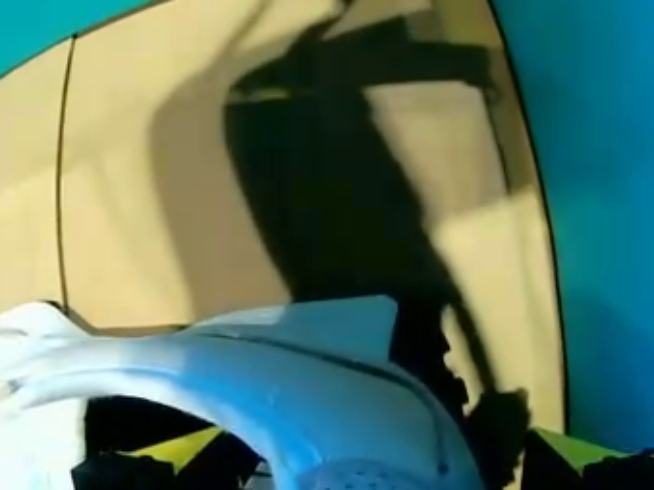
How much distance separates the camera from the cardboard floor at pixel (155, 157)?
I'd estimate 16.2 cm.

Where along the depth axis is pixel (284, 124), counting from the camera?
About 15.7 cm from the camera.

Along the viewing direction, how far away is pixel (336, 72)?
15.8 cm, roughly.

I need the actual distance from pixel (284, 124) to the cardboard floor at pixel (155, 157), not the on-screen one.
I get 5.8 cm.

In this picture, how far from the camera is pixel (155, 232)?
It's roughly 15.9 cm from the lens.

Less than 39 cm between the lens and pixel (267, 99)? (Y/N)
Y

